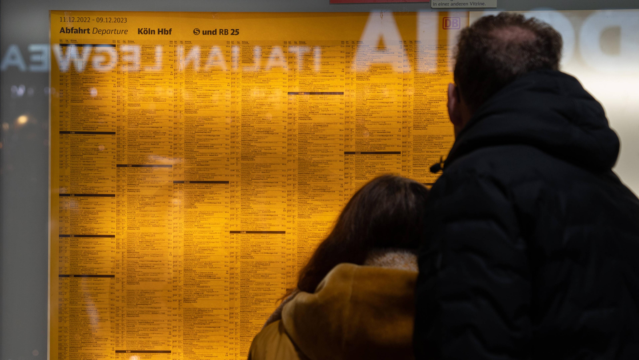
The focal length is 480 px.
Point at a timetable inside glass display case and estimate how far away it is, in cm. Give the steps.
Position in the image: (222, 161)
Edge pixels: (50, 299), (465, 14)
Span in pixels = sqrt((465 - 50)^2 + (299 - 14)^2) = 503 px
Actual span: about 101.0 cm
Distance = focal length * actual span / span in pixels = 480 * 101.0 / 503 = 96.4 cm
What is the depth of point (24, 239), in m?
0.973
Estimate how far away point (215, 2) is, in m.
0.961
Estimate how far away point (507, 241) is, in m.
0.374
